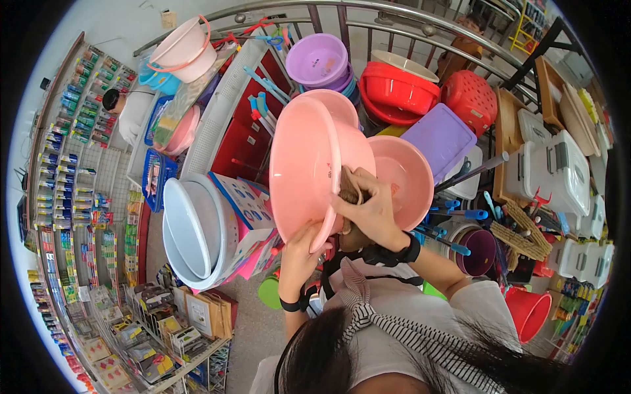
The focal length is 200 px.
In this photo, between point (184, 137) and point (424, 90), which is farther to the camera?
point (184, 137)

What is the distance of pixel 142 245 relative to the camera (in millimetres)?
1662

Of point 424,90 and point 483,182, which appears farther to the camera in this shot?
point 483,182

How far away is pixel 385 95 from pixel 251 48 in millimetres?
770

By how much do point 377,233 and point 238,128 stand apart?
1040 mm

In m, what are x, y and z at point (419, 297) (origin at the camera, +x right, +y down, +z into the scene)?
(0.169, 0.164, 0.258)

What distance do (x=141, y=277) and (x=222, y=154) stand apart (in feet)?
7.117

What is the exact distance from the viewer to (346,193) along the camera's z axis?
28.5cm

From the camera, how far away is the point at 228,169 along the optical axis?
1120 millimetres

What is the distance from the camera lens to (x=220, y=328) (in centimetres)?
123.2

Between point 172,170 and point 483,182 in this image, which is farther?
point 483,182

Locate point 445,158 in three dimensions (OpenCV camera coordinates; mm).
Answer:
(574, -159, 736)

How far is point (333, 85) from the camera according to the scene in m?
0.932

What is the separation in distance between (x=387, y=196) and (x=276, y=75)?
4.106ft

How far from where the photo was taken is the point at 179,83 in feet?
2.780

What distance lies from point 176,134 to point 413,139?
1088 millimetres

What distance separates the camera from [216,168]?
100.7 centimetres

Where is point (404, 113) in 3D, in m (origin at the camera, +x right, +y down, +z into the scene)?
(0.436, -0.390, 0.844)

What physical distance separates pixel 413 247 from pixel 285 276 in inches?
9.04

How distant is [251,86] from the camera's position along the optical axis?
1011 millimetres

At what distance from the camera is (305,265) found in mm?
352
